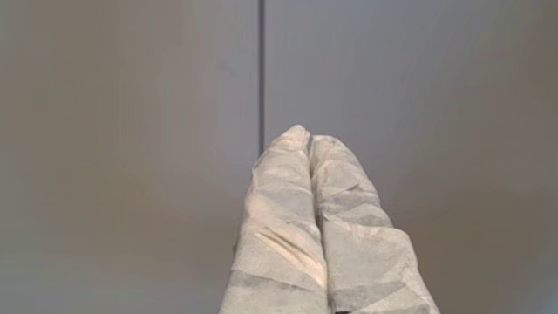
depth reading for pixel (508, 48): 16.6 inches
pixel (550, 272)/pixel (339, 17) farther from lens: pixel (550, 272)
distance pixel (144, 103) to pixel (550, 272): 16.7 inches
